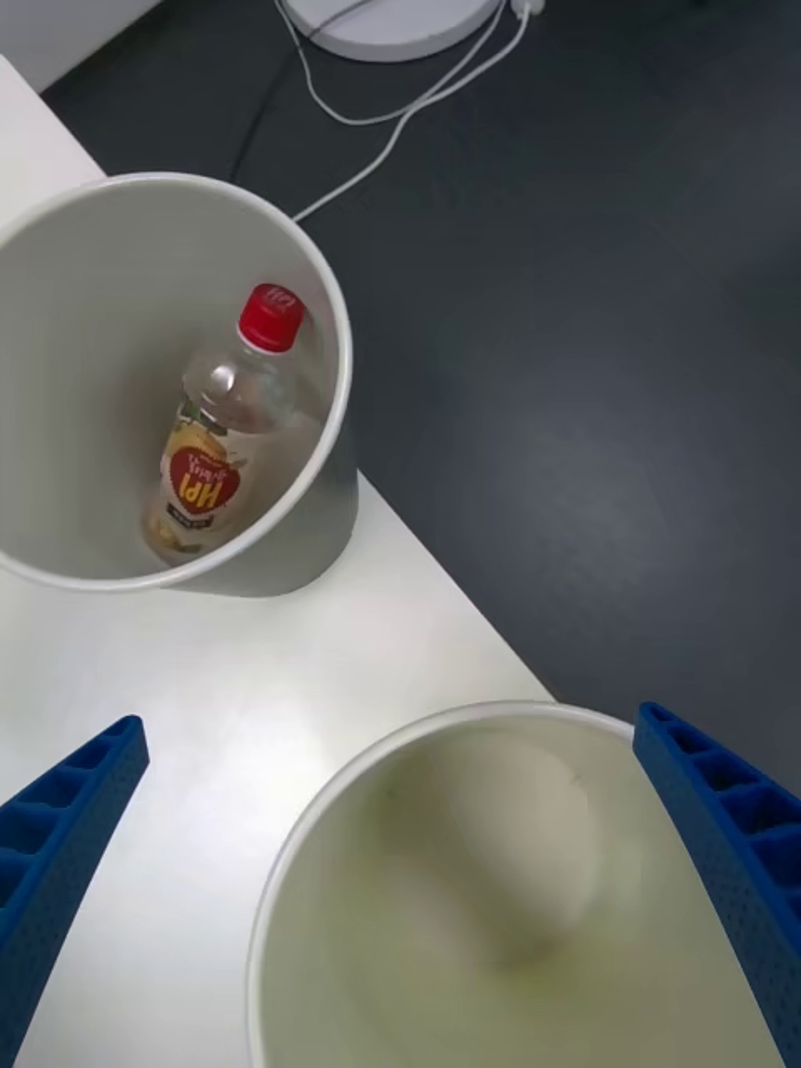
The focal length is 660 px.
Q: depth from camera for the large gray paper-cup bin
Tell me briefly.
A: About 38.7 centimeters.
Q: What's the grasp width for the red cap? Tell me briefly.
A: About 3.0 centimeters.
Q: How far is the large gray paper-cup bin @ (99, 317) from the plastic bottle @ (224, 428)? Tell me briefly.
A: ~9.9 centimeters
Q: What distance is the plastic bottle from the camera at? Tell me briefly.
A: Close to 39.0 centimeters.
